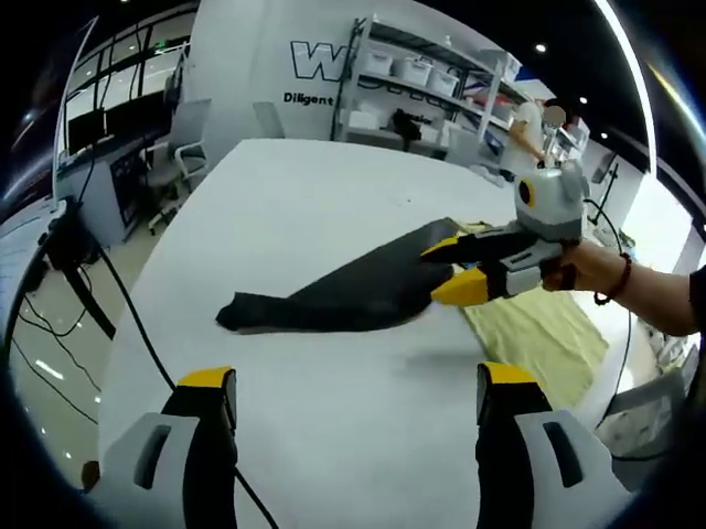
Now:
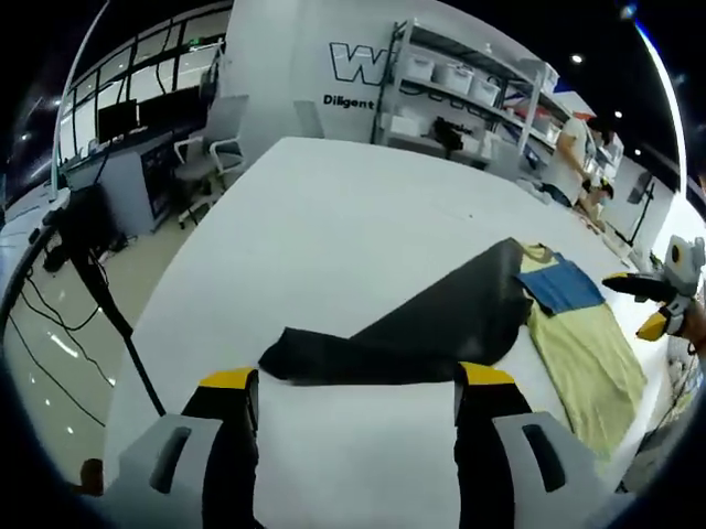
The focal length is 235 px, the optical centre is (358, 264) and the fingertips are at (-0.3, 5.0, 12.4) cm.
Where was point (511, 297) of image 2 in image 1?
[435, 265]
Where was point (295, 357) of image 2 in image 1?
[243, 312]
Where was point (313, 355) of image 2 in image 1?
[256, 310]
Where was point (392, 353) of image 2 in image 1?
[319, 307]
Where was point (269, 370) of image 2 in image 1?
[223, 325]
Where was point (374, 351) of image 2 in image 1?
[306, 307]
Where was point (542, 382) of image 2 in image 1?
[464, 337]
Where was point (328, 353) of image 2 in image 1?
[269, 310]
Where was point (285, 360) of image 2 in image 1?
[235, 316]
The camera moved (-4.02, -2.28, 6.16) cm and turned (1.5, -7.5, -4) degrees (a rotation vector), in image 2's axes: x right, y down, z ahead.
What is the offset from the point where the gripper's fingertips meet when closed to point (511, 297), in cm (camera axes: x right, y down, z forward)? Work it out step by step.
Same point in image 1: (435, 265)
Lens distortion: too large to triangulate
Estimated depth: about 25.3 cm
Right of the camera: about 19.7 cm
Down from the camera: about 4.2 cm
From the fingertips = (right, down, depth) - fingertips = (19.7, 4.2, 25.3) - (-0.3, 5.0, 12.4) = (20.0, -0.8, 12.9) cm
Between the fingers? no
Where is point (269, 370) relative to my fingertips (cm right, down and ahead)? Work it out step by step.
Same point in image 1: (223, 325)
Lens distortion: too large to triangulate
Estimated depth: about 15.2 cm
Right of the camera: about -6.6 cm
Down from the camera: about 7.9 cm
From the fingertips = (right, down, depth) - fingertips = (-6.6, 7.9, 15.2) - (-0.3, 5.0, 12.4) = (-6.3, 2.9, 2.8) cm
Between the fingers? no
